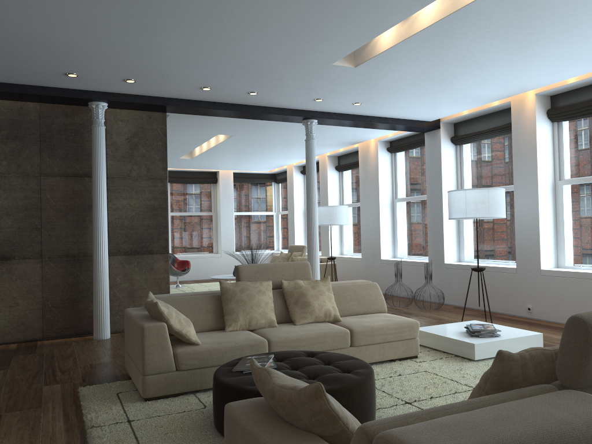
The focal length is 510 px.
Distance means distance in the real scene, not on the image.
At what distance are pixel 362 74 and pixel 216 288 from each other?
275 inches

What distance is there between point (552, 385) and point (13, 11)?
171 inches

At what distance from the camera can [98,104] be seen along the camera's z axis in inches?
246

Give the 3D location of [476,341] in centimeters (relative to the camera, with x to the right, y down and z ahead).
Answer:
(169, 111, 478)

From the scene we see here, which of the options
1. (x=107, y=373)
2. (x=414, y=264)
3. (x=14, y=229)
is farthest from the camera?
(x=414, y=264)

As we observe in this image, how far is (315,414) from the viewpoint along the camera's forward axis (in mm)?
1628

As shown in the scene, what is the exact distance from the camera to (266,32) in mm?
4473

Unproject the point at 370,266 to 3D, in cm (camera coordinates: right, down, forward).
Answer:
(151, 90, 1034)

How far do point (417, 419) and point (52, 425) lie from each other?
2.83 metres

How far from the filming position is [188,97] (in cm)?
654

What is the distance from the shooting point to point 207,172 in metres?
14.4

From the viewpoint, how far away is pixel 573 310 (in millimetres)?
6347

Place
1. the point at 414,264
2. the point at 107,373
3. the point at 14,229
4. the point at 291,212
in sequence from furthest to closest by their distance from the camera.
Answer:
the point at 291,212 → the point at 414,264 → the point at 14,229 → the point at 107,373

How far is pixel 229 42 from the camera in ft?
15.4

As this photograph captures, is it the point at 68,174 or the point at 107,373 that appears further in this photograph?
the point at 68,174

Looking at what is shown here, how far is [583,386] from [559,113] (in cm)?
588

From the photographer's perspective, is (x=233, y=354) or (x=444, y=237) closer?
(x=233, y=354)

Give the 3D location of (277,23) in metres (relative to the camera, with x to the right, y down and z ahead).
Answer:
(-0.16, -1.66, 4.30)

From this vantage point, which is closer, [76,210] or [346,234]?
[76,210]

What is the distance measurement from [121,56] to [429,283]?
5419 millimetres

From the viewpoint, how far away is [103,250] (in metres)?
6.25

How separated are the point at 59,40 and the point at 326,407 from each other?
14.0ft

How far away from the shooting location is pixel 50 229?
6.29 metres
